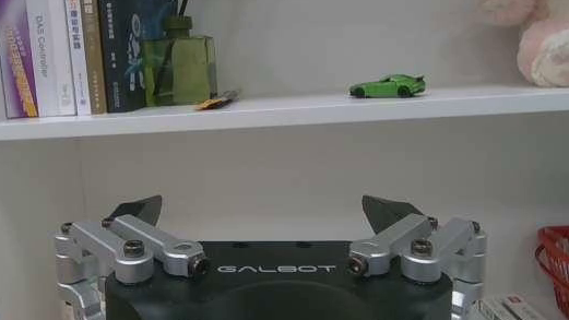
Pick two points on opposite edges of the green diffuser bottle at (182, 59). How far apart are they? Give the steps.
Physical size ≈ 9.3 cm
Edges: (144, 62), (214, 57)
Apparent size = √((214 − 144)² + (62 − 57)²) = 70 px
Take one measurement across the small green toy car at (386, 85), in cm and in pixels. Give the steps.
Physical size ≈ 8.1 cm
Edges: (349, 87), (425, 84)
Apparent size = √((425 − 349)² + (87 − 84)²) = 76 px
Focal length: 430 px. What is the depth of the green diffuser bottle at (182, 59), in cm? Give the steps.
Distance = focal length × physical size / apparent size = 430 × 9.3 / 70 = 57.1 cm
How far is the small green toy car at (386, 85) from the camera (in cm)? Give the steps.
Distance = focal length × physical size / apparent size = 430 × 8.1 / 76 = 45.8 cm
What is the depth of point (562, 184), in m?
0.65
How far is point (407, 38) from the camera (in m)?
0.66
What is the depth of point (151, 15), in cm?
59.3
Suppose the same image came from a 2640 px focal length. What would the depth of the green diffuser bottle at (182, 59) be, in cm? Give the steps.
Distance = focal length × physical size / apparent size = 2640 × 9.3 / 70 = 350.7 cm
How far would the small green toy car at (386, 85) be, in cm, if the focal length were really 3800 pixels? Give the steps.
Distance = focal length × physical size / apparent size = 3800 × 8.1 / 76 = 405.0 cm
